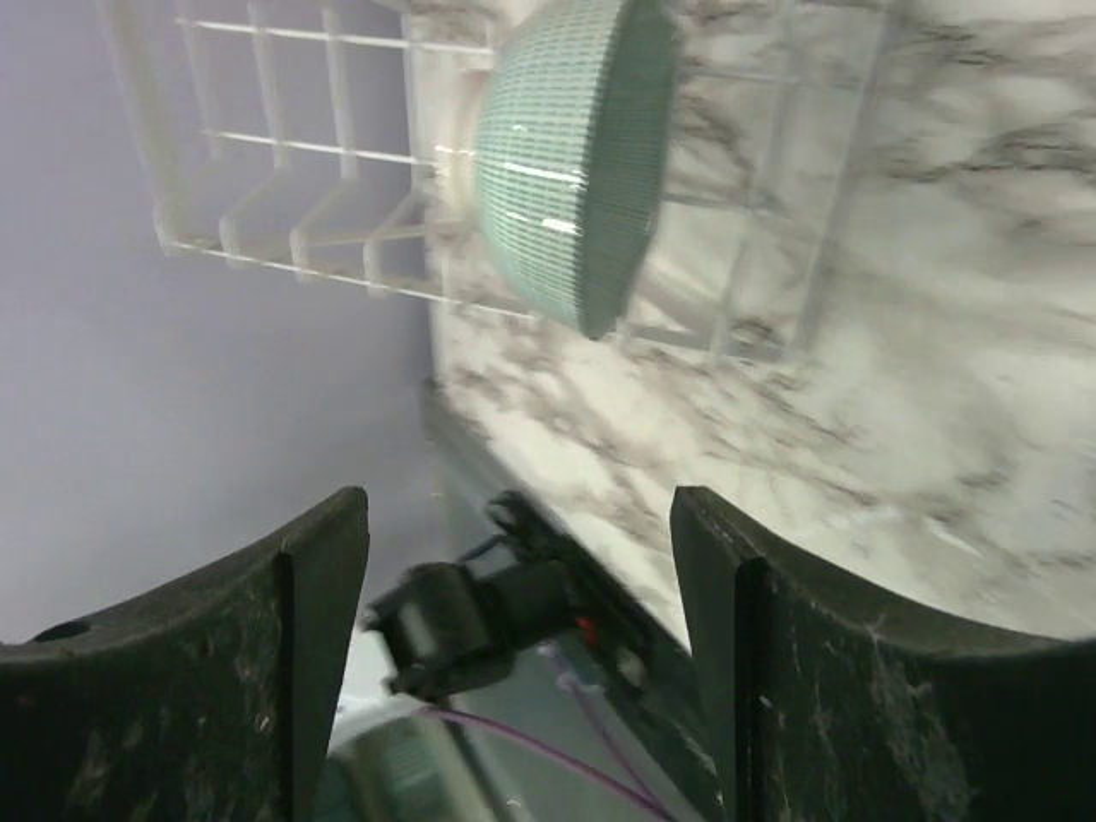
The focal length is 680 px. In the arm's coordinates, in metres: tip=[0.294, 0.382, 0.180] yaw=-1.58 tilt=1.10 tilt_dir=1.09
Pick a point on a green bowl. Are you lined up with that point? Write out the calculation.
Green bowl: pixel (572, 132)
Going straight down, the gripper lands at: (945, 358)
Offset right in the picture ≈ -0.042 m
Offset up in the picture ≈ 0.071 m
Picture right, in the arm's axes = (cos(yaw), sin(yaw)) = (cos(-1.58), sin(-1.58)) = (-0.009, -1.000)
Picture up, in the arm's axes = (-sin(yaw), cos(yaw)) = (1.000, -0.009)
Move = offset right × picture right + offset up × picture up = -0.042 × (-0.009, -1.000) + 0.071 × (1.000, -0.009) = (0.071, 0.041) m
Target = tip + move = (0.294, 0.382) + (0.071, 0.041) = (0.365, 0.423) m
Distance to move = √(0.071² + 0.041²) = 0.082 m
Lined up (within 0.02 m)? 0.082 ≥ 0.02, so no
